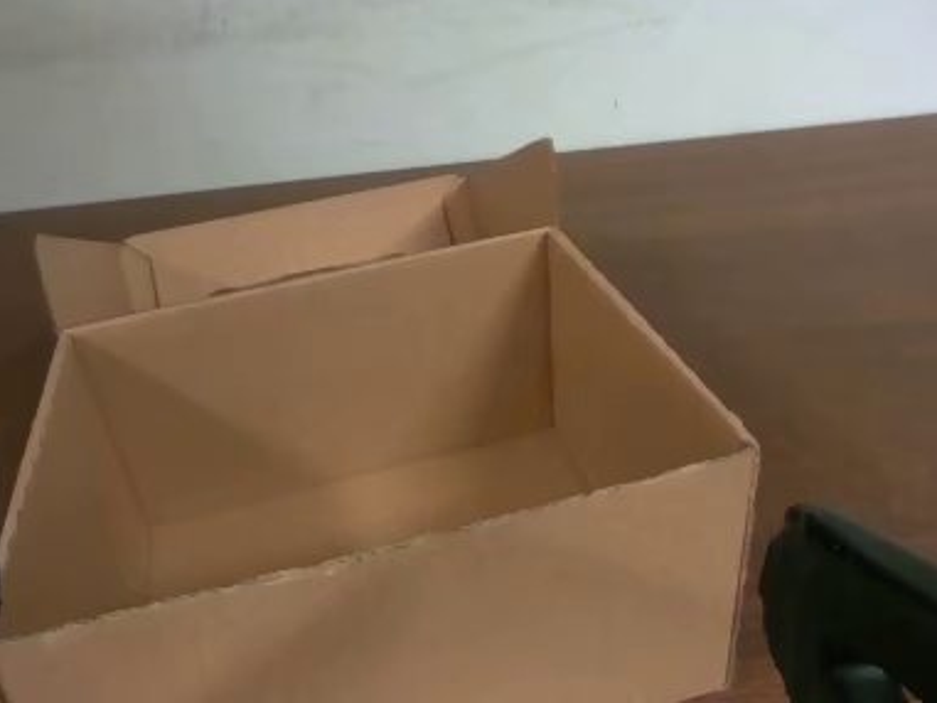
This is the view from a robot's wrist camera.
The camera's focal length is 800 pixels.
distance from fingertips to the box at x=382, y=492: 250 millimeters
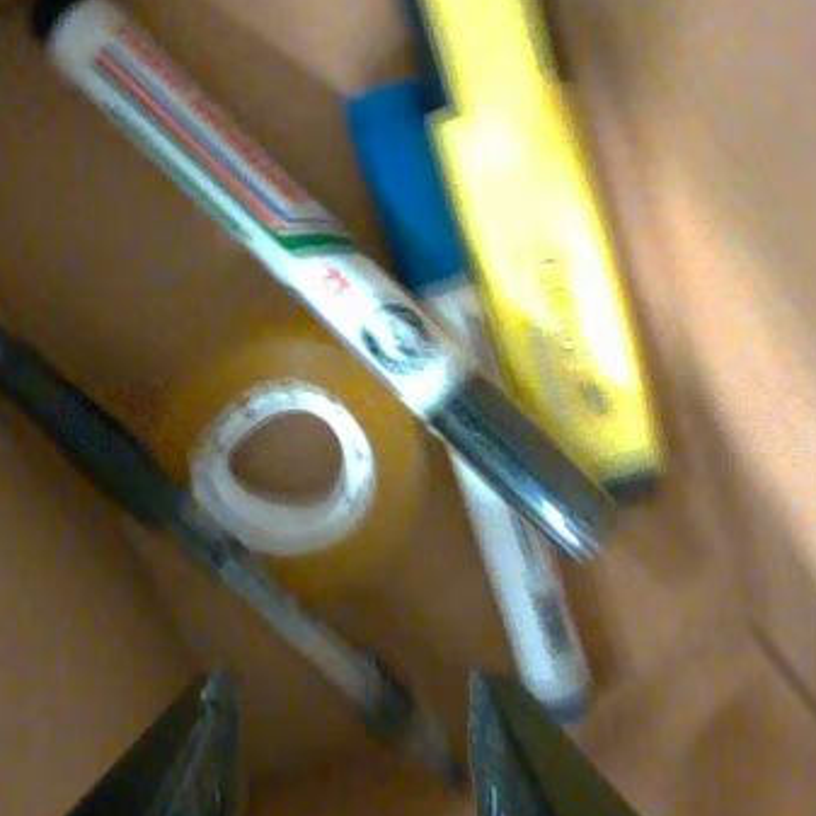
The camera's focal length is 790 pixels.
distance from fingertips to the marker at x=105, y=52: 123 millimeters
